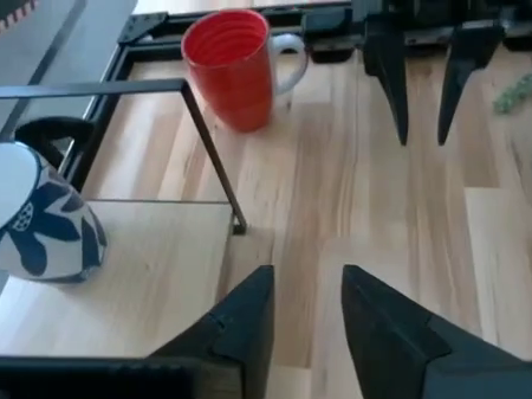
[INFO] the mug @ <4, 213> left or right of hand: left
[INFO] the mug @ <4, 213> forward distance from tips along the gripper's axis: 5 inches
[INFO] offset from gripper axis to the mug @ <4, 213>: 7 inches left; 1 inch down
